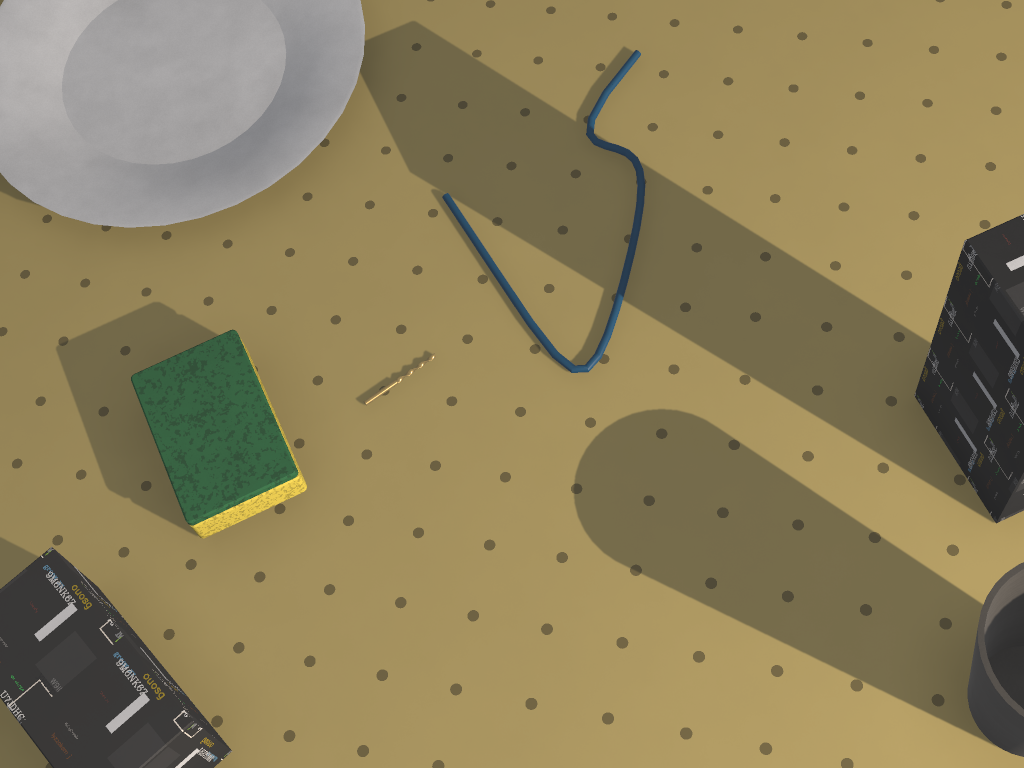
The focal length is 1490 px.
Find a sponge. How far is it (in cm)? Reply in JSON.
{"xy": [217, 434], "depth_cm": 85.7}
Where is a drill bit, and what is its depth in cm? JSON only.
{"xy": [397, 380], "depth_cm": 88.9}
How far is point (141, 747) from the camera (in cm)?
73.8
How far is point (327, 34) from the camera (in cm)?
99.4
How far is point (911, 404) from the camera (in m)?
0.85
